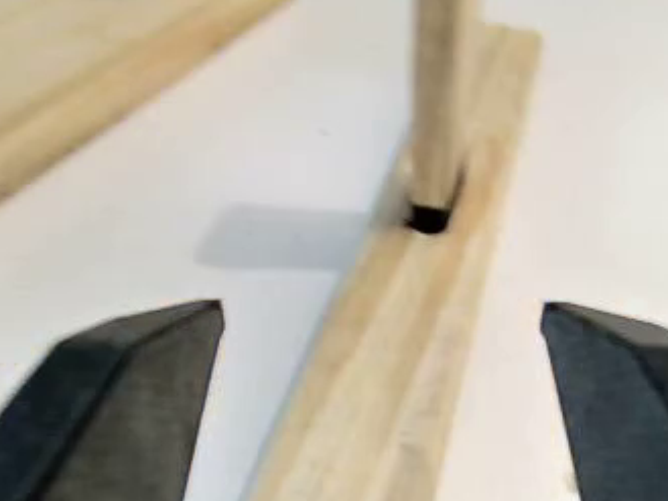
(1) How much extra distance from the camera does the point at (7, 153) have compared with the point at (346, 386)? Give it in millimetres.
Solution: Approximately 49 millimeters.
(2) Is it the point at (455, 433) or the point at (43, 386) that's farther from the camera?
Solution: The point at (455, 433).
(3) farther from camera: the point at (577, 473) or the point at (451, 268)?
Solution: The point at (451, 268).
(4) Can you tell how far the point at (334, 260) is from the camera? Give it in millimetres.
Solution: Approximately 182 millimeters.
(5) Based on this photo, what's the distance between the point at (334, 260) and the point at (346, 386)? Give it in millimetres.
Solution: Approximately 46 millimeters.
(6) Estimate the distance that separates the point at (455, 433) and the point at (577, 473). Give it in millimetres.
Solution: Approximately 57 millimeters.
